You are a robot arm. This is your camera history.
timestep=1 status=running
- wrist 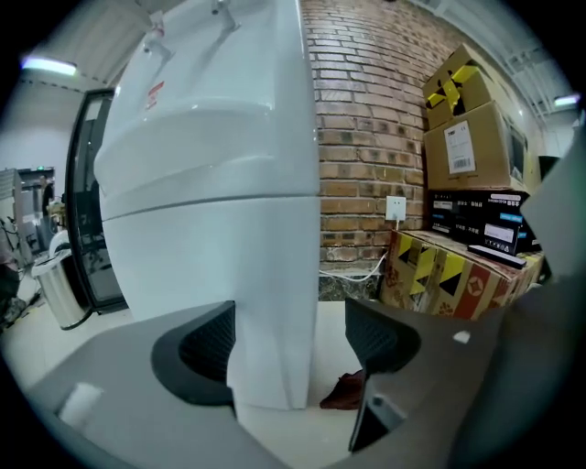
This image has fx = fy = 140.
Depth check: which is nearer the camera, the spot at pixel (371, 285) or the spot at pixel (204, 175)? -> spot at pixel (204, 175)
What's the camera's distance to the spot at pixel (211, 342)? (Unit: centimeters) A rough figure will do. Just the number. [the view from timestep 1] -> 5
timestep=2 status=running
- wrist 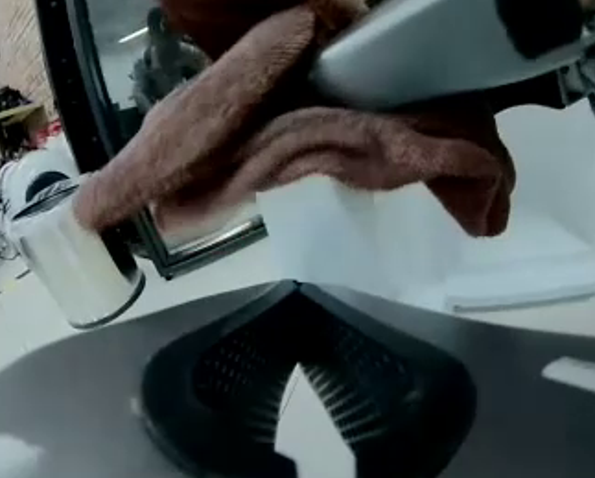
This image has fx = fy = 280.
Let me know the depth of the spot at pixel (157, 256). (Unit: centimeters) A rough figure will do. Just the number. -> 68
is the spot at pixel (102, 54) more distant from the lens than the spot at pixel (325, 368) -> Yes
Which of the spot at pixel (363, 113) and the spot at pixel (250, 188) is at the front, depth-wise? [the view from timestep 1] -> spot at pixel (250, 188)
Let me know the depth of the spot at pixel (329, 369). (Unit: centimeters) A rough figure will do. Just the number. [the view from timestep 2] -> 8
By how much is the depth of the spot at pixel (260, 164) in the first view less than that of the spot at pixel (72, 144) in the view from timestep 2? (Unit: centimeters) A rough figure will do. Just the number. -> 63
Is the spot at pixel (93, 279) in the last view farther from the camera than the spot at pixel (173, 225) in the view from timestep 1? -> Yes
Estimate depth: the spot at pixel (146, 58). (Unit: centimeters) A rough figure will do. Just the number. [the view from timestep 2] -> 50
